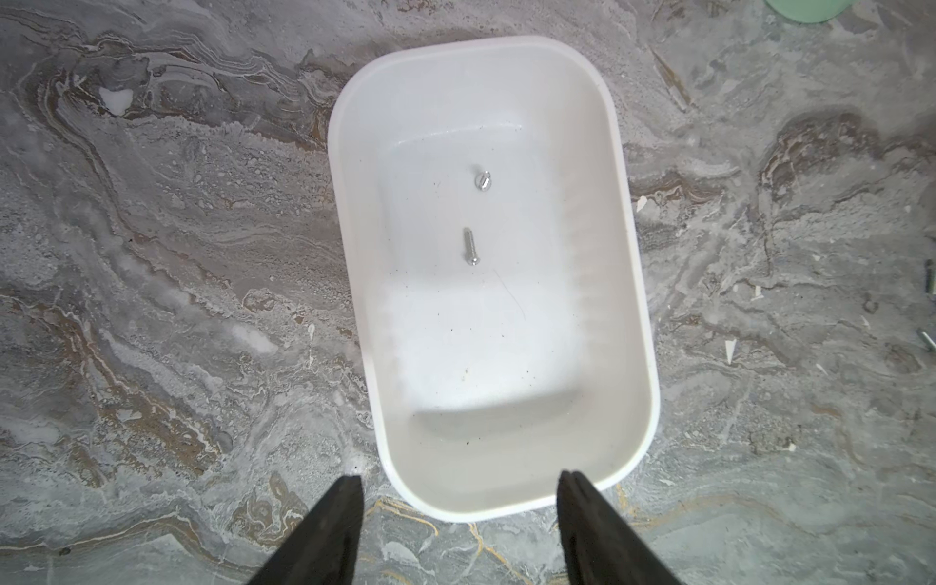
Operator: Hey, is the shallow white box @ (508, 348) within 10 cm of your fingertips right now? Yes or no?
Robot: no
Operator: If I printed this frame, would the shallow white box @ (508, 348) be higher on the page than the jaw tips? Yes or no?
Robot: yes
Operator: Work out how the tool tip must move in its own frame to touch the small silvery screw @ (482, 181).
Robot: right by 1.6 cm, up by 5.2 cm and forward by 18.3 cm
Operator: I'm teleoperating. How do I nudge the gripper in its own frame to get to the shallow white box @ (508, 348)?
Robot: right by 3.6 cm, down by 5.1 cm and forward by 13.7 cm
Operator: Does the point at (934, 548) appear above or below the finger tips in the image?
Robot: below
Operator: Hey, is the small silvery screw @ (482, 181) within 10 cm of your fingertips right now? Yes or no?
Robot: no
